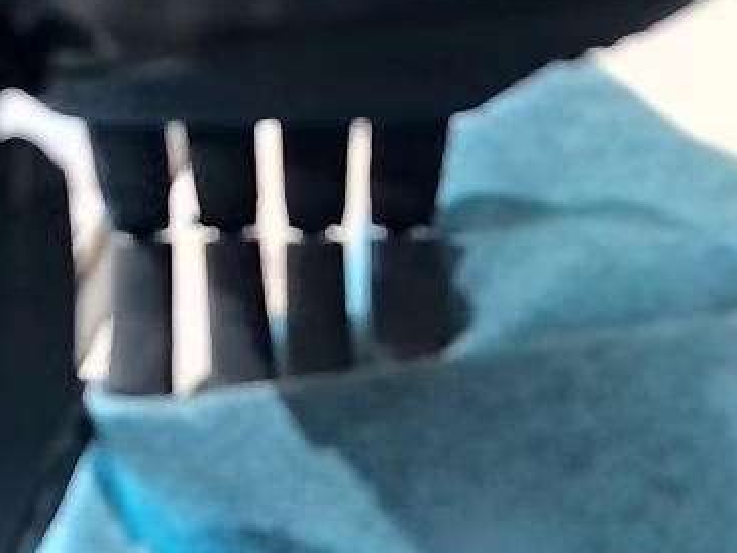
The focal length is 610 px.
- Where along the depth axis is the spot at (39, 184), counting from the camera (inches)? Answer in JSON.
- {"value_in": 3.0}
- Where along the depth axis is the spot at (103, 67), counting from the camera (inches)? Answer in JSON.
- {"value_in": 2.7}
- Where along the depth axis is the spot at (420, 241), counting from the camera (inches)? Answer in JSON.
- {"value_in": 5.5}
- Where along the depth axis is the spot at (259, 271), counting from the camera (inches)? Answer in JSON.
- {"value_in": 5.3}
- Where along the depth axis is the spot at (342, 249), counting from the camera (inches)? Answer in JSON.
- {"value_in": 5.5}
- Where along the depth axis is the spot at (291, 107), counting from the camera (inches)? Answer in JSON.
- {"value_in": 3.2}
